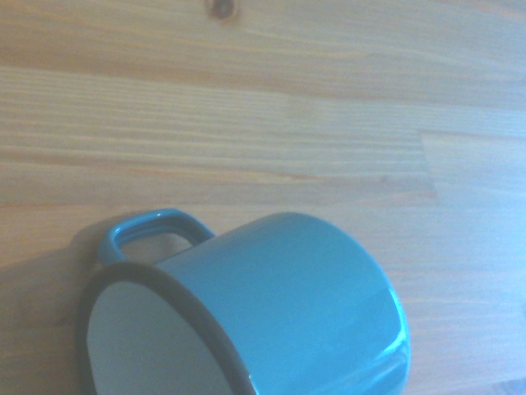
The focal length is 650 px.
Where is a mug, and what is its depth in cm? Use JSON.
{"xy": [266, 307], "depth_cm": 19.0}
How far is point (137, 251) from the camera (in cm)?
26.8
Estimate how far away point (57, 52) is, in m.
0.28
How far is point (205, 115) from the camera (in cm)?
30.9
